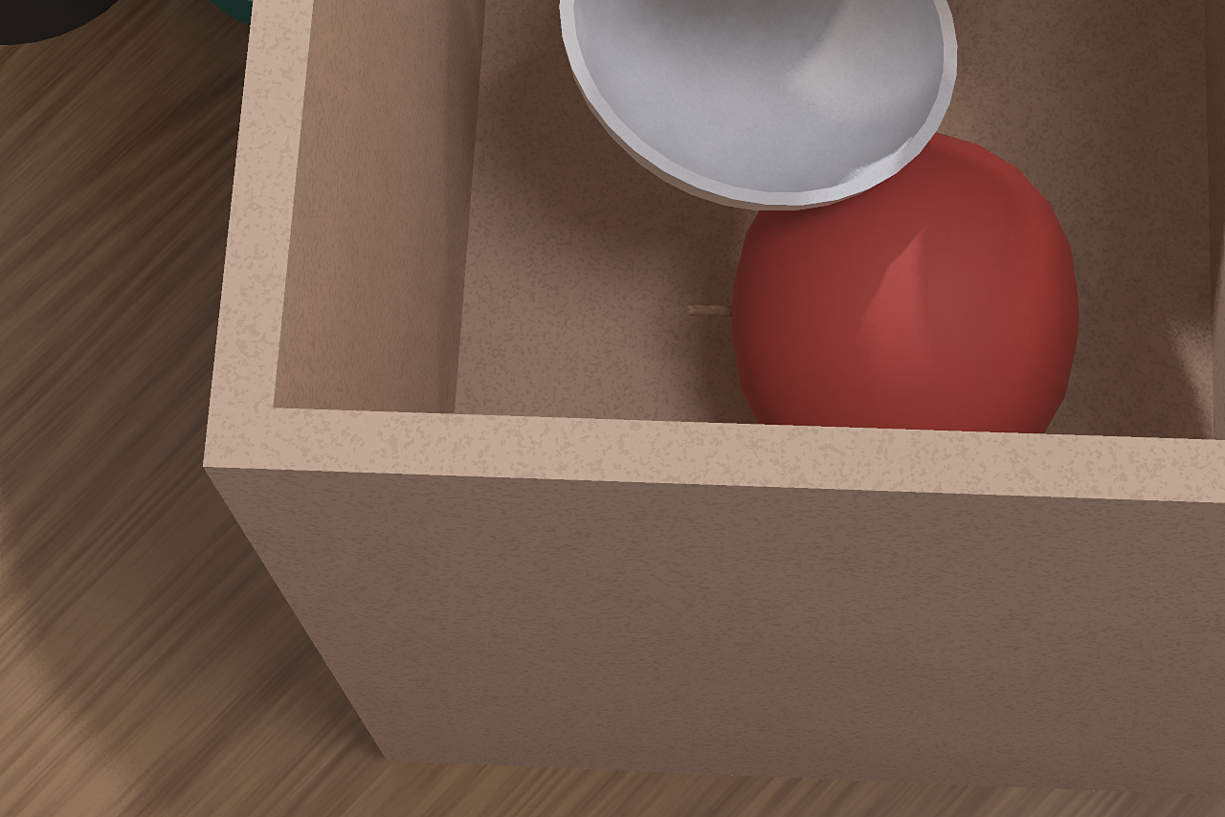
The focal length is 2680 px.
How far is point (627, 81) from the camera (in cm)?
57.9
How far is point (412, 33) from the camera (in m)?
0.551
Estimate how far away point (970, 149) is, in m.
0.585
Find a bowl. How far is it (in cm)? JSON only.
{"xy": [766, 91], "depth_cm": 58.6}
